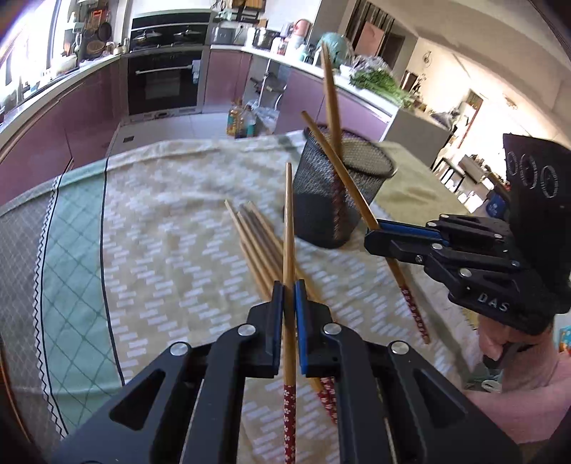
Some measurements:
Looking at this photo, is the point at (222, 48) farther from the camera than the point at (269, 327)? Return a boolean. true
Tell me the distance from the viewpoint to the point at (270, 361). Roughly is fine. roughly 3 inches
Estimate the distance between the camera and the point at (171, 322). Roughly is fine. roughly 5 inches
From where this photo was taken, how far away is the point at (141, 337)? Roughly is fine. roughly 5 inches
How far away does the point at (404, 255) sit from the point where this was shot? Roughly is fine. roughly 5 inches
